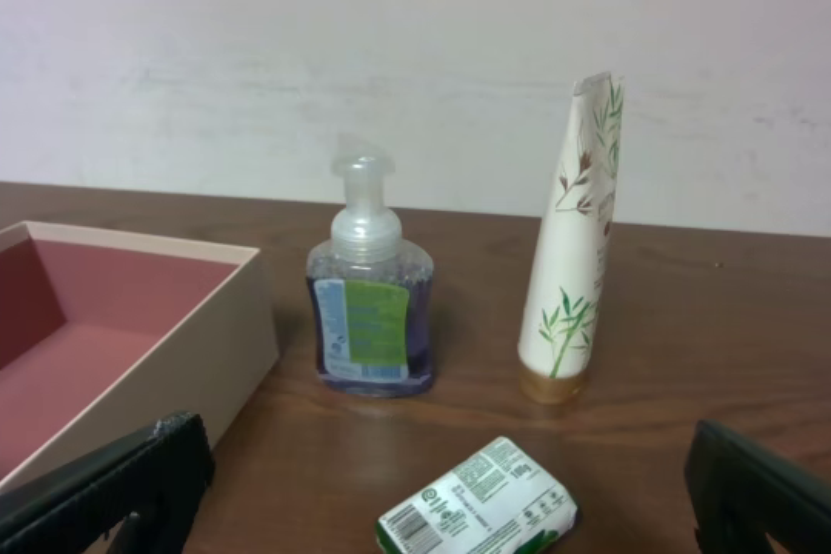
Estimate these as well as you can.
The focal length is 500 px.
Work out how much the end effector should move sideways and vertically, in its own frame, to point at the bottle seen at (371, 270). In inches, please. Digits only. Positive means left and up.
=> 1.6, -1.9
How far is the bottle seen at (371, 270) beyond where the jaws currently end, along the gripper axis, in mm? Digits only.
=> 195
